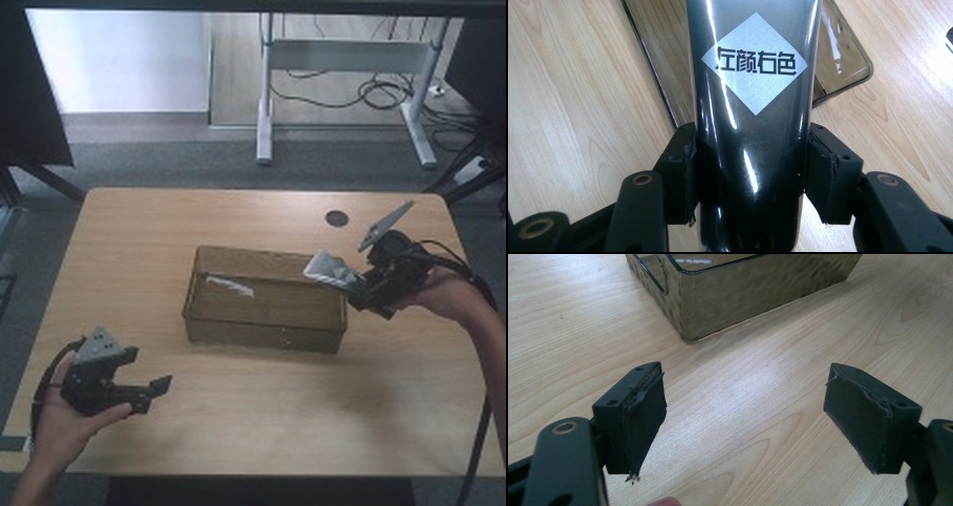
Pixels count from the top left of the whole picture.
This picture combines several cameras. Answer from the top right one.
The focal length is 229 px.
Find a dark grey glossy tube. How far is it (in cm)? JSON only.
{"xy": [749, 105], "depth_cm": 7.4}
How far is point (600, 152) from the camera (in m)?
0.235
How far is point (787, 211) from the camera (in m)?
0.081
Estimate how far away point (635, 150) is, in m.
0.235
